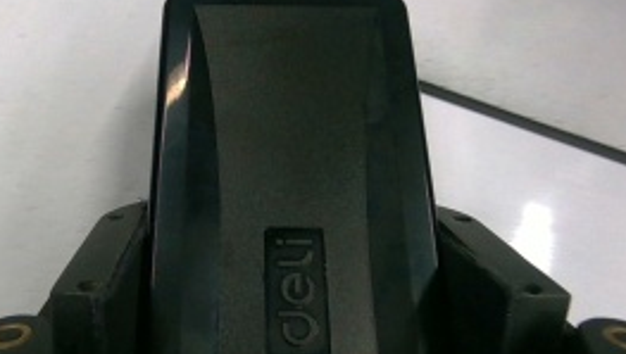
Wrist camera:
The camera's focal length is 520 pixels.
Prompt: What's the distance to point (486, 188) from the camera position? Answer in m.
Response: Estimated at 0.127 m.

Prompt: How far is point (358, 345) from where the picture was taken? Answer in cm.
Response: That's 7.4 cm.

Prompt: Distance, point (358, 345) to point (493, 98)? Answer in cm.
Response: Somewhere around 9.0 cm.

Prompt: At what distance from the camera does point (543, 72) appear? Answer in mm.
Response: 147 mm, roughly.

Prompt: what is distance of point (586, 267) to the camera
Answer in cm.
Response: Roughly 12.2 cm from the viewpoint.

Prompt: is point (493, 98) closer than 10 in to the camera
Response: Yes

